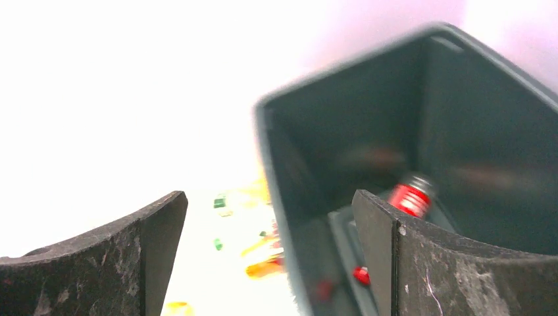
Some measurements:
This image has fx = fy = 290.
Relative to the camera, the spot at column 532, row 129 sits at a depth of 27.6 cm.
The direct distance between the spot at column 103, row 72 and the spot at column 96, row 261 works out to 44.2 cm.
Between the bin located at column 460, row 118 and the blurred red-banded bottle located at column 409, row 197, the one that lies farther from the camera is the blurred red-banded bottle.
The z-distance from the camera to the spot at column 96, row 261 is 7.5 cm.
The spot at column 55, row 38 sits 37.7 cm from the camera.
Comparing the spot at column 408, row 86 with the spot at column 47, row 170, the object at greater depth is the spot at column 47, row 170.
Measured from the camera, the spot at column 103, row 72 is 42.6 cm away.
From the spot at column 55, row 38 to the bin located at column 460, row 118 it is 55.0 cm.
